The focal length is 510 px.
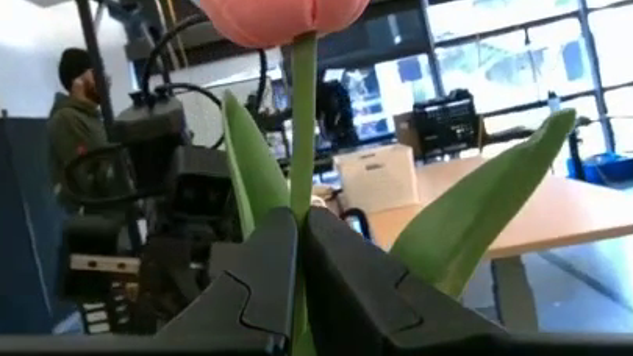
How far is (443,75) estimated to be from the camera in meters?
4.842

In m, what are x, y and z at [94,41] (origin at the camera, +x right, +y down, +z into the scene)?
(-0.821, -0.505, 1.768)

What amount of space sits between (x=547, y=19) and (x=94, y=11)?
426.9 centimetres

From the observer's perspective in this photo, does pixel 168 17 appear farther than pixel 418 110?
Yes

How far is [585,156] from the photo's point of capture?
4.754 meters

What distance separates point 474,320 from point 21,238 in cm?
400.6

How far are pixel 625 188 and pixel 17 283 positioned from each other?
15.768 feet

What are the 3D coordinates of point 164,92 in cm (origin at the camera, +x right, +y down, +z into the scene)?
(-13.8, -7.7, 44.5)

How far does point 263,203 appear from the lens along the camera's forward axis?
11.2cm

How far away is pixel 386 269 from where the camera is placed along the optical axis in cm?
7.9

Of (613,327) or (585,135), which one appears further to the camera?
(585,135)

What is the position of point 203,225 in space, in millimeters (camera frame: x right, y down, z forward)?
(-86, 36, 379)

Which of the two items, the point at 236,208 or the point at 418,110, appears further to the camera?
the point at 418,110

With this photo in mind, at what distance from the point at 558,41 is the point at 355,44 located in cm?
182.6

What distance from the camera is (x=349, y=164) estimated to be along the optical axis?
2016mm

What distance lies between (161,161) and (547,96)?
4.998 m

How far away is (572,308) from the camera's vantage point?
2787 mm

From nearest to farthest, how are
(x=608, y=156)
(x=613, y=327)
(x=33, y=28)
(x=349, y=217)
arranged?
1. (x=349, y=217)
2. (x=613, y=327)
3. (x=33, y=28)
4. (x=608, y=156)

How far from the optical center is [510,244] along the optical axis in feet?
4.380

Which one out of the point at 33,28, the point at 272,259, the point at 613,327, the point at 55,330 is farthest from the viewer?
the point at 33,28

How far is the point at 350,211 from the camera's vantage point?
1.944 metres

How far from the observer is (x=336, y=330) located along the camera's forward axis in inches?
3.22

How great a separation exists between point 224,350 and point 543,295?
327.6 cm
